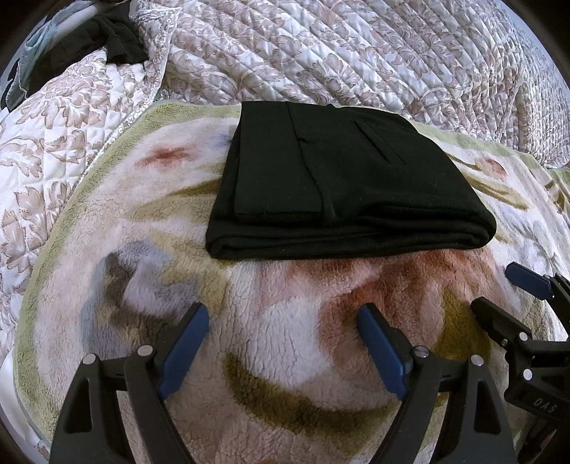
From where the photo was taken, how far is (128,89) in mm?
217

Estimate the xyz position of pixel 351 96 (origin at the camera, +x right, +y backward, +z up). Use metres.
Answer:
(0.121, -0.301, 0.257)

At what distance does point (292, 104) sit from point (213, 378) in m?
0.26

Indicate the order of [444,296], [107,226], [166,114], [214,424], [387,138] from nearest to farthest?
[214,424]
[444,296]
[107,226]
[387,138]
[166,114]

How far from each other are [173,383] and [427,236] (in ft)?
0.51

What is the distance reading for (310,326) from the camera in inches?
4.31

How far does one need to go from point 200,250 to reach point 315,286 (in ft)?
0.25

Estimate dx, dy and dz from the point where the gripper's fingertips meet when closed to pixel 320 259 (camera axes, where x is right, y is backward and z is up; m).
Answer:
(0.025, -0.006, 0.026)

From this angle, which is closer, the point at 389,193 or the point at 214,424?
the point at 214,424

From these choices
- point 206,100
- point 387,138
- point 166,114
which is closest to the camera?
point 387,138

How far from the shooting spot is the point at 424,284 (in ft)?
0.36

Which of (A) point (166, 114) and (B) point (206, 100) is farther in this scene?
(B) point (206, 100)

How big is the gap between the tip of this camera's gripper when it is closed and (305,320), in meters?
0.02

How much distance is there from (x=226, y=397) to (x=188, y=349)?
0.104 ft

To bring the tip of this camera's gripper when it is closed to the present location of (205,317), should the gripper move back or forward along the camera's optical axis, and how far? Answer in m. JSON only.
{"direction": "back", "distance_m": 0.026}

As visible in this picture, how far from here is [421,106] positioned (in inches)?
11.45

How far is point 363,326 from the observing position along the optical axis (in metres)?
0.10

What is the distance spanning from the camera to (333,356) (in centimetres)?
9.8

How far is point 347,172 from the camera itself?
136mm

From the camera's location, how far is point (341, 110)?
20.5 cm

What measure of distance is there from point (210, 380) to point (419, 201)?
0.15 m

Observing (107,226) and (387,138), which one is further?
(387,138)

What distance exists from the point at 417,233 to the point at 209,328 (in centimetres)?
13.6

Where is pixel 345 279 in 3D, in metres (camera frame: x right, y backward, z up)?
(0.038, -0.127, -0.020)

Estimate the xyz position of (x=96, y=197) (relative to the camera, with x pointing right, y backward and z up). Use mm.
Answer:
(-176, -149, 45)

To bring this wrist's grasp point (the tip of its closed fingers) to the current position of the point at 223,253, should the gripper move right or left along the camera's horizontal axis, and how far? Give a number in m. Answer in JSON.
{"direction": "left", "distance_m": 0.035}

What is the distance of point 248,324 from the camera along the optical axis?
111 millimetres
